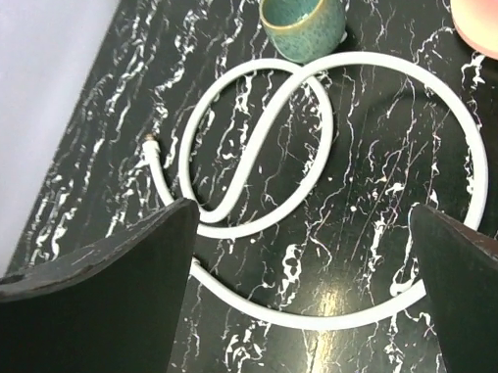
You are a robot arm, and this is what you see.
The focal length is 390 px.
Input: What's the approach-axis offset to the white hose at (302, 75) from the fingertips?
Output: That'd be 25.6 cm.
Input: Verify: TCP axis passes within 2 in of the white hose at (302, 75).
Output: no
